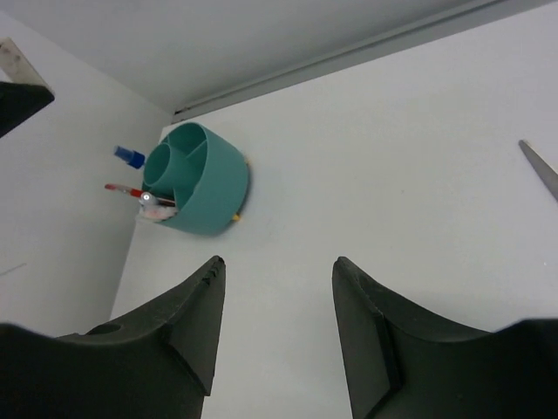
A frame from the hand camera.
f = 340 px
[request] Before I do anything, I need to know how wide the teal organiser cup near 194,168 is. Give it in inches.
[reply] 5.6 inches
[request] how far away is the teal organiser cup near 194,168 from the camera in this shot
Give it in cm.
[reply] 46.0 centimeters
